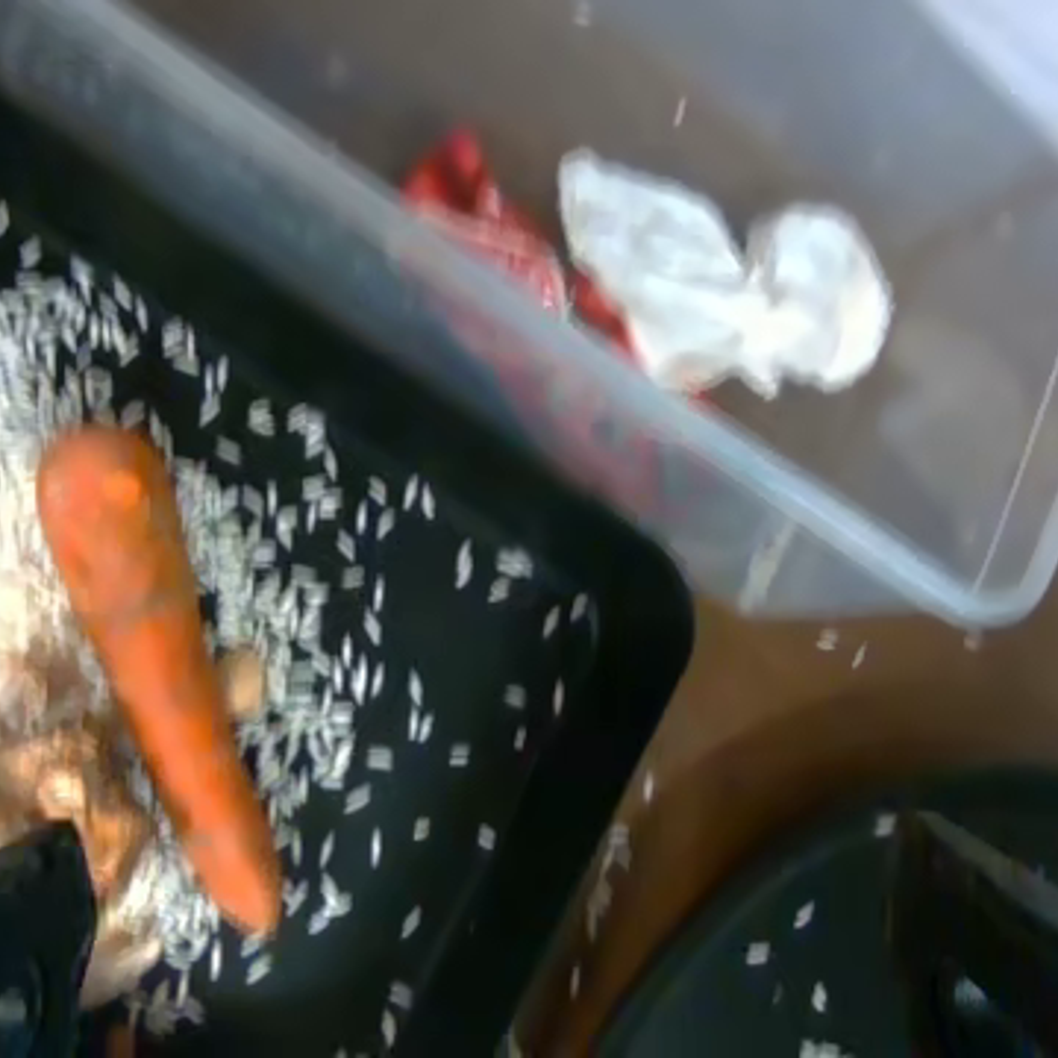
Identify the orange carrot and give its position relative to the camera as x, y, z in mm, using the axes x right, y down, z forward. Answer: (-80, 31, 222)
